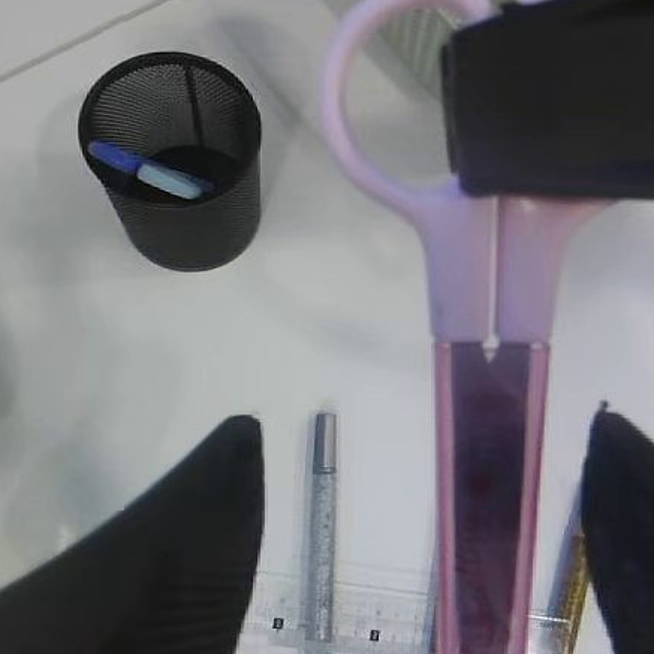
- gripper advance needed to reach the blue pen near 148,171 (centimeters): 22.7
- L/R of the blue pen near 148,171 w.r.t. gripper: left
